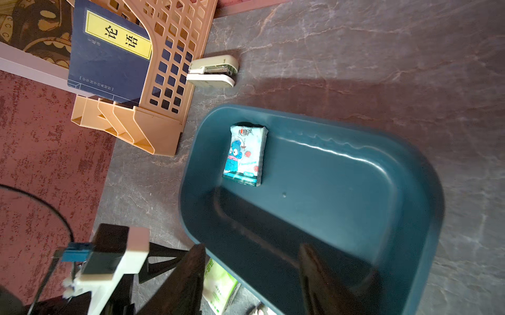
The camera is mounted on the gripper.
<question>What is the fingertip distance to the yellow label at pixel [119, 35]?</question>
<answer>38.1 centimeters</answer>
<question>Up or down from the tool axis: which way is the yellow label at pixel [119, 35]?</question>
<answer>up</answer>
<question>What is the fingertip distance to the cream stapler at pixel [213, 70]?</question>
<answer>28.6 centimeters</answer>
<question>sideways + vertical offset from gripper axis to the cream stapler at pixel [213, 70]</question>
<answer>left 6.4 centimeters, up 7.2 centimeters</answer>
